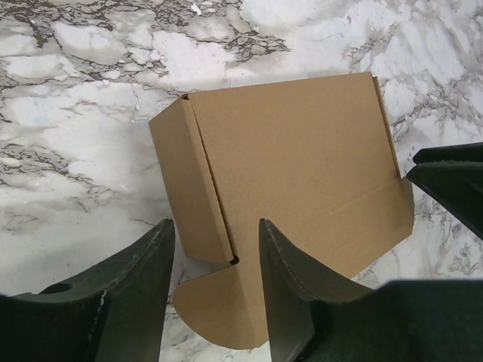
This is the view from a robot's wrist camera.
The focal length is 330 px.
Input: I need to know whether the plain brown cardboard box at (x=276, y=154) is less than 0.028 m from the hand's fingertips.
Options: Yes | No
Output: No
